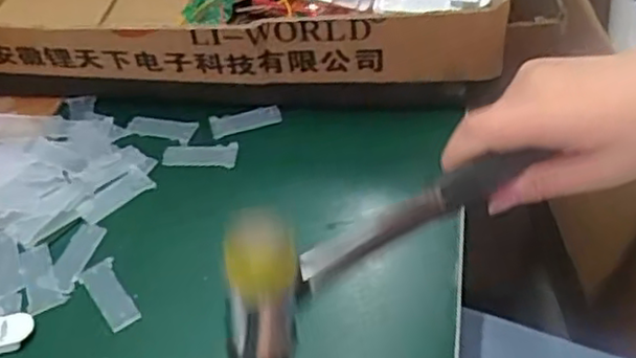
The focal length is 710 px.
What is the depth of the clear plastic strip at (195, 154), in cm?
46.2
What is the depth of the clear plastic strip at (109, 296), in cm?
38.2
